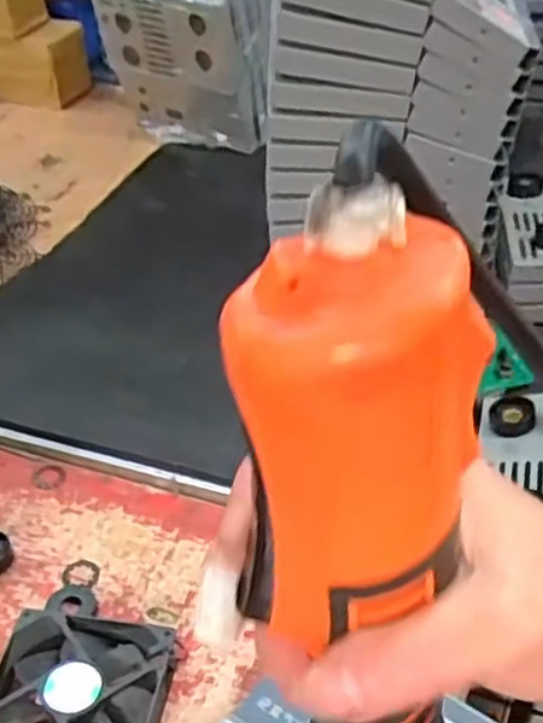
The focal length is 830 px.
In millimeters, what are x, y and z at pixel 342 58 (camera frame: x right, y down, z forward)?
(45, -183, 562)

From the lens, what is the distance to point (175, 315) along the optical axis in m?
0.757

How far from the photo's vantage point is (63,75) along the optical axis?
3.878 ft

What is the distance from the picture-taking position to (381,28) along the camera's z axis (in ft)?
1.799

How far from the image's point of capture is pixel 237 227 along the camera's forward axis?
0.888 m

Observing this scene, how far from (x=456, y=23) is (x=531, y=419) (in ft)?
0.812

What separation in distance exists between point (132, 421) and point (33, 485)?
8.6 centimetres

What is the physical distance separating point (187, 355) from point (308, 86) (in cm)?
23.9

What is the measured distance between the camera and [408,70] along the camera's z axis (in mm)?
563

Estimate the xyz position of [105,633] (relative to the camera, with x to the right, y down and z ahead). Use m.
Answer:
(-0.096, 0.157, 0.461)

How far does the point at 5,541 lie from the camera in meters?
0.538

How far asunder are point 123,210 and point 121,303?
17.5 cm

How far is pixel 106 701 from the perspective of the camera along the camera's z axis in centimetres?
42.5

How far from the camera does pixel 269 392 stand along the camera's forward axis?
6.06 inches

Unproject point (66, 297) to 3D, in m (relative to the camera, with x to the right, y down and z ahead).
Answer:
(-0.181, -0.051, 0.770)

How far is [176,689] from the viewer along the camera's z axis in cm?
43.9
